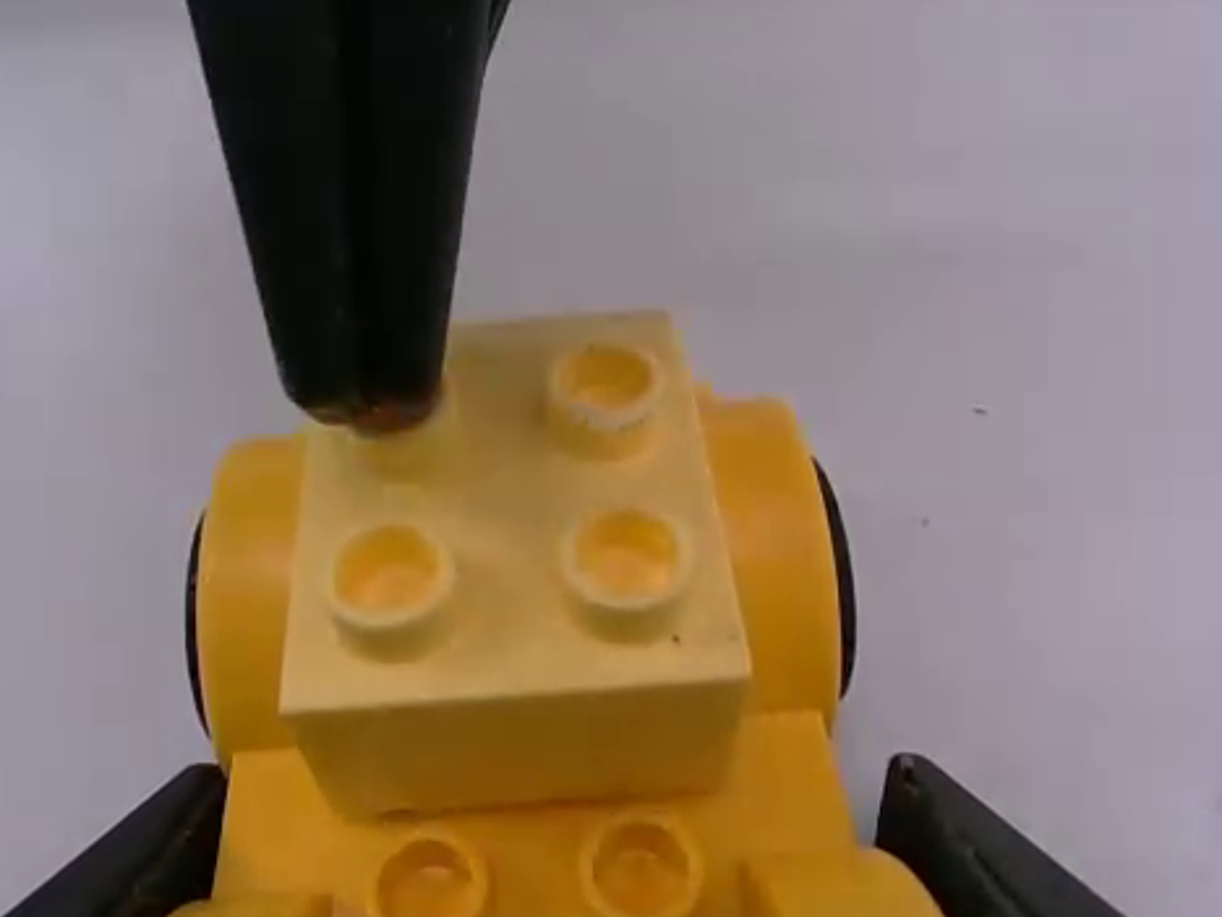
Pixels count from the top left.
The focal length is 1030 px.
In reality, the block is 3 cm wide.
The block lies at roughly 7 cm from the camera.
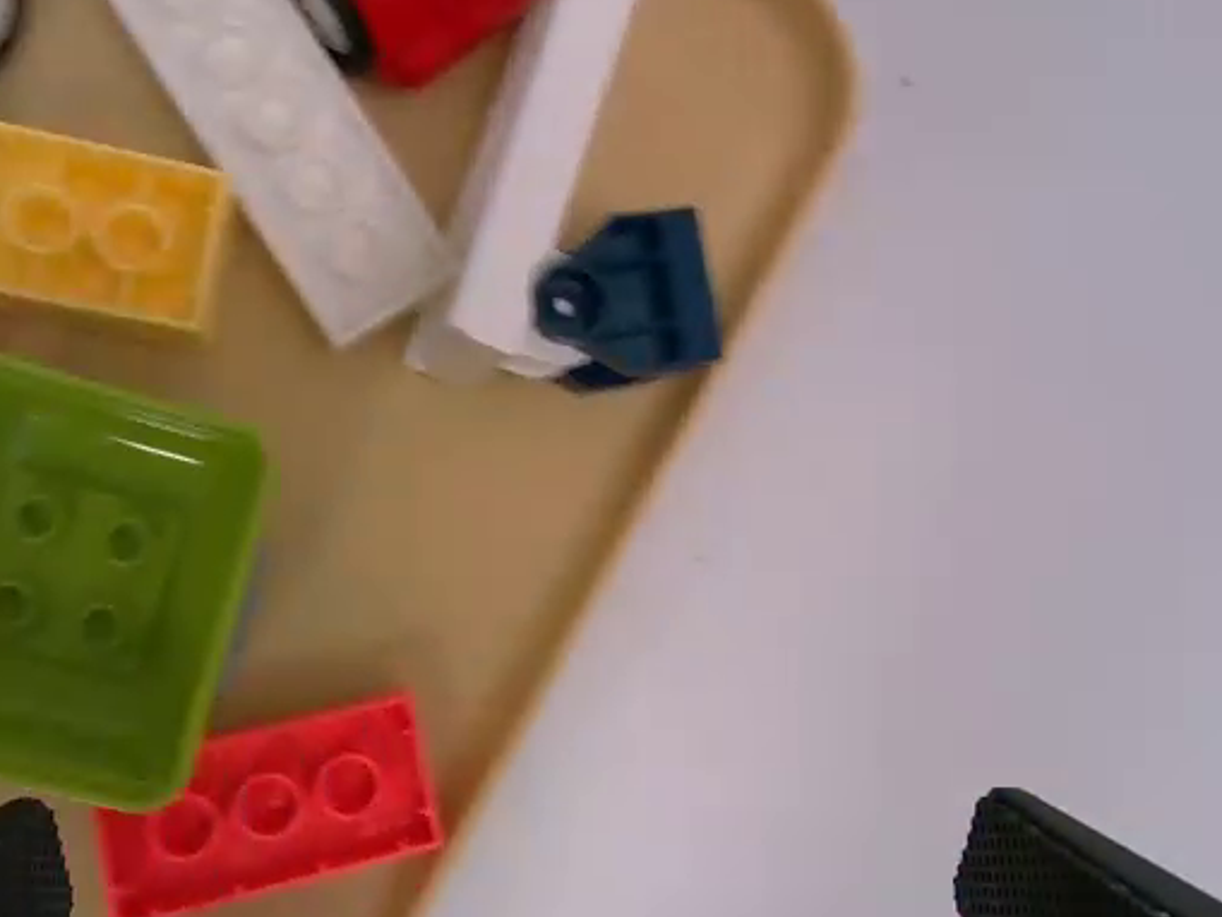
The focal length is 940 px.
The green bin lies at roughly 16 cm from the camera.
